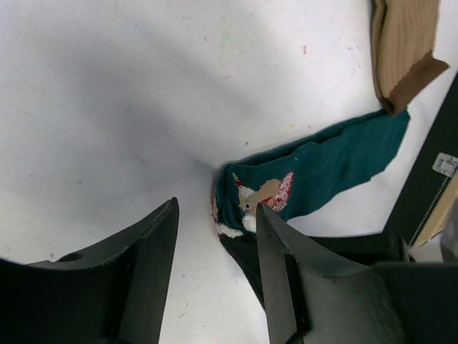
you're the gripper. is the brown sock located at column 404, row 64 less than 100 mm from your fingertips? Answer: no
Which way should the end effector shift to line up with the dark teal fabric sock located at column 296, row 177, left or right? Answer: right
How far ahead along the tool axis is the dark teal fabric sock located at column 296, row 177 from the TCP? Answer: 65 mm
